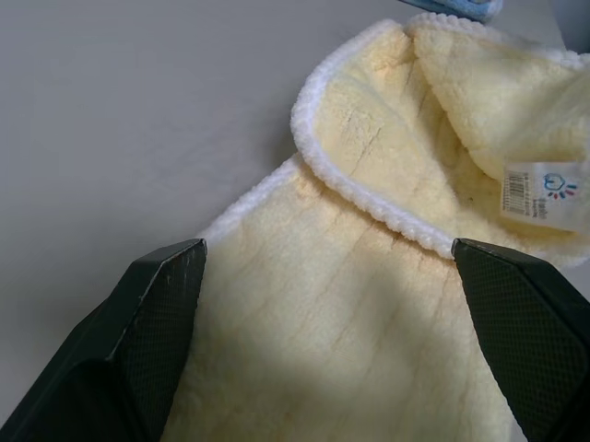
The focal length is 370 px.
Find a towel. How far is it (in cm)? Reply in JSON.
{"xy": [335, 333], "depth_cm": 10.7}
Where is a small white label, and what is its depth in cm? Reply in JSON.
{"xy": [544, 193], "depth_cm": 13.5}
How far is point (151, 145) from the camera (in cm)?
16.0
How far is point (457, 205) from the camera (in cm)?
16.0
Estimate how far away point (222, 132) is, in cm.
17.6
